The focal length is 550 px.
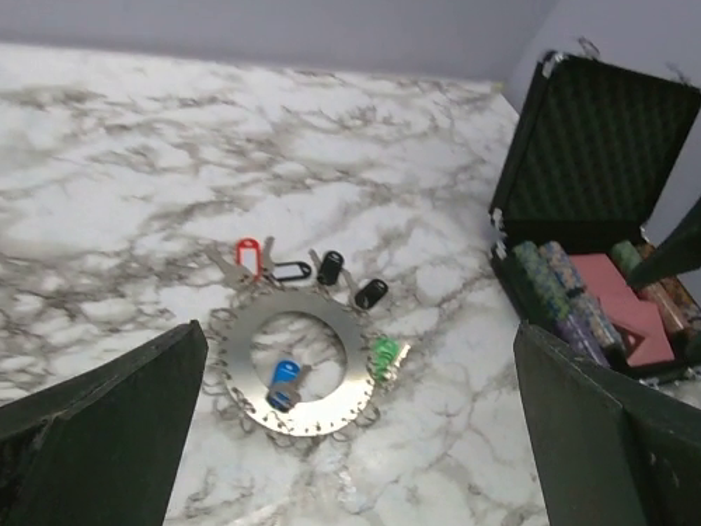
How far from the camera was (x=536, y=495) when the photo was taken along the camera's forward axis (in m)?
0.485

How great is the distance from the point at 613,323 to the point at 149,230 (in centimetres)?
52.5

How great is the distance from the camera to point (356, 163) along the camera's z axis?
2.261 feet

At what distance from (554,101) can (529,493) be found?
0.410 m

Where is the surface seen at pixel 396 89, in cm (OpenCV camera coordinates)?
(7.1, -26.7, 84.3)

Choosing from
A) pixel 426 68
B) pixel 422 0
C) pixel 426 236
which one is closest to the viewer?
pixel 426 236

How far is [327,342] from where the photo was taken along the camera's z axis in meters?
0.506

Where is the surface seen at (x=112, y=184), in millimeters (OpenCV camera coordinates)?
(-223, -74, 529)

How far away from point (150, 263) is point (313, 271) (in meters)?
0.152

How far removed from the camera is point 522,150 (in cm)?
60.9

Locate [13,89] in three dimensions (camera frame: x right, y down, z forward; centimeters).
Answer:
(-33.1, -17.1, 55.7)

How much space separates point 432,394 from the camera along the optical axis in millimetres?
512

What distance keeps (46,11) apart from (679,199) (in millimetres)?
846

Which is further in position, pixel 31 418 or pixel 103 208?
pixel 103 208

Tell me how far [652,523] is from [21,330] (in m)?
0.444

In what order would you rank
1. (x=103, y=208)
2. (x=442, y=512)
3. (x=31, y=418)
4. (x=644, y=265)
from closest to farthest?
(x=31, y=418) → (x=644, y=265) → (x=442, y=512) → (x=103, y=208)

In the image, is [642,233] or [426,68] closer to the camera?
[642,233]

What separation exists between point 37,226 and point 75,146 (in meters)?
0.106

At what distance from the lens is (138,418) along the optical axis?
11.2 cm

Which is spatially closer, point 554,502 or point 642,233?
point 554,502

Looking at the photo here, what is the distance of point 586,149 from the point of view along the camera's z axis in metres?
0.667

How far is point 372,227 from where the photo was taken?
2.053 feet

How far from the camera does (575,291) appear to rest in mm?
626
